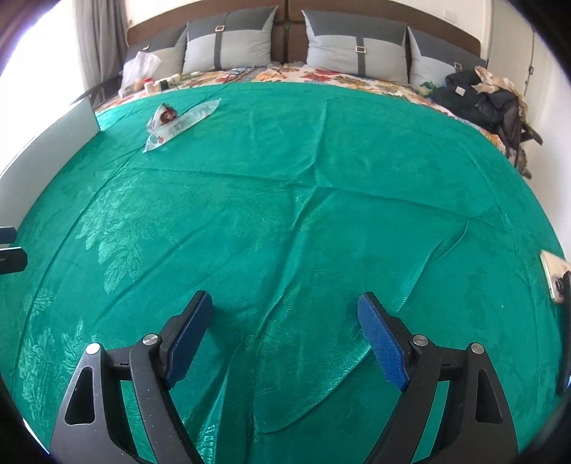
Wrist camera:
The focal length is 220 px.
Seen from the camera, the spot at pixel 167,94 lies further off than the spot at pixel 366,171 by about 25 centimeters.
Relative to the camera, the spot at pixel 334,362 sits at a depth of 10 centimeters.
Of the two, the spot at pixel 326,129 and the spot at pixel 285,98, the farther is the spot at pixel 285,98.
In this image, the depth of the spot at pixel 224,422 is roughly 8 centimeters.
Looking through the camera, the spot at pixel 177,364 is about 6 centimeters away.
